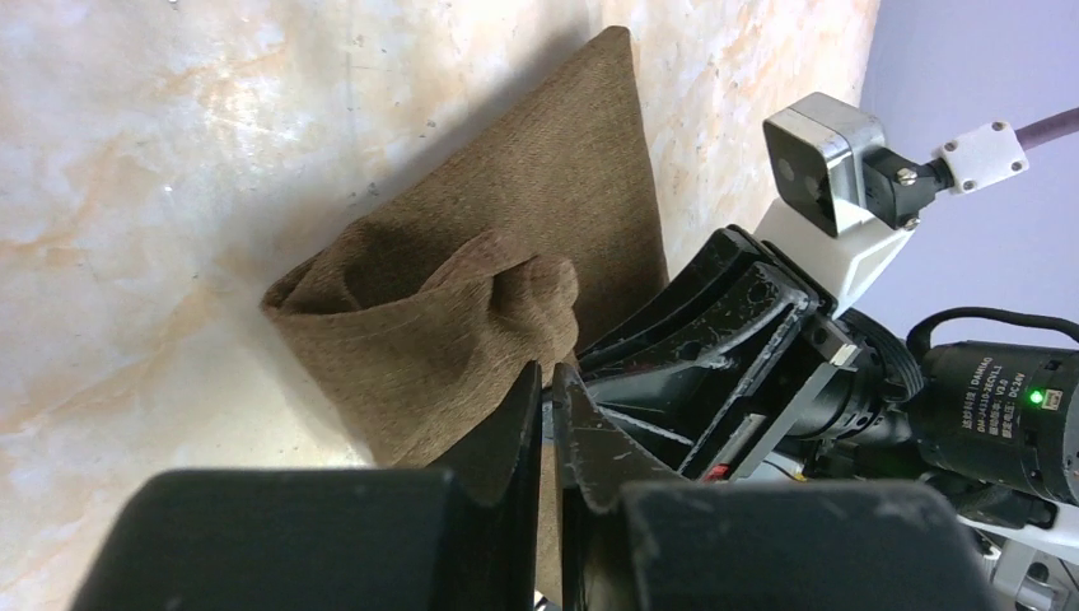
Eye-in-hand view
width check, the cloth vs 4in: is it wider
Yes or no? No.
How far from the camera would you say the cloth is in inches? 5.9in.
